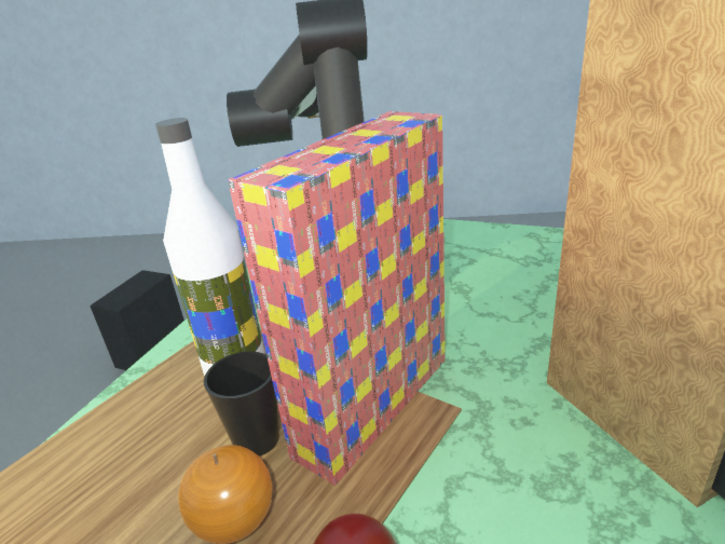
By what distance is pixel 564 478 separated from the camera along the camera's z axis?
1.520 ft

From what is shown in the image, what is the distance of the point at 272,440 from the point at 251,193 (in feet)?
0.889

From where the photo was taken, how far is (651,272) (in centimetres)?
40.7

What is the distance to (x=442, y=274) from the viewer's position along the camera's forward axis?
551 mm

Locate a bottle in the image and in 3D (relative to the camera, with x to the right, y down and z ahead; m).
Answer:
(205, 256), at (-0.157, -0.016, 0.510)

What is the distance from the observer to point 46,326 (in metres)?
2.471

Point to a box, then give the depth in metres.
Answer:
[347, 281], 0.412 metres

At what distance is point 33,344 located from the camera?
2.341m

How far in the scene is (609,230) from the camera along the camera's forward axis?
0.433m

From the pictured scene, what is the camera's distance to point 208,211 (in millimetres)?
508

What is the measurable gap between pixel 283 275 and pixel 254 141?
320 millimetres

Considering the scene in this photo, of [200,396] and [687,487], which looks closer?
[687,487]

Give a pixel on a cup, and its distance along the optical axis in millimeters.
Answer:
(247, 410), 468 millimeters

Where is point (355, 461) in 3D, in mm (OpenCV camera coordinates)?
(-7, 180, 491)

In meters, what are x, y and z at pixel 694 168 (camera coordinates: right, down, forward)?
(0.221, -0.069, 0.353)

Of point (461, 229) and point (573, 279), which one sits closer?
point (573, 279)

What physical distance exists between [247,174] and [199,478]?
0.792 ft

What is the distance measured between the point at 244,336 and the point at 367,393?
6.66 inches

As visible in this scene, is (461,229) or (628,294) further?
(461,229)

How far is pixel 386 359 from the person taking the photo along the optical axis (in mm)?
494
